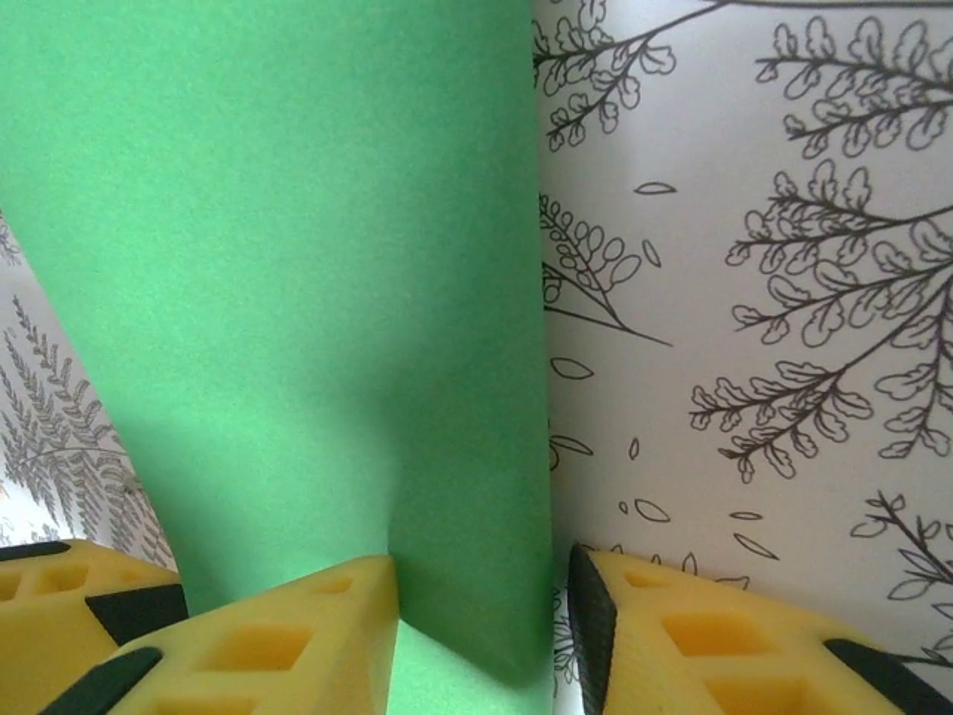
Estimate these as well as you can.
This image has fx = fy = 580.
Before approaching the green paper sheet located at <270, 200>, the arm must first move three centimetres left and six centimetres up.
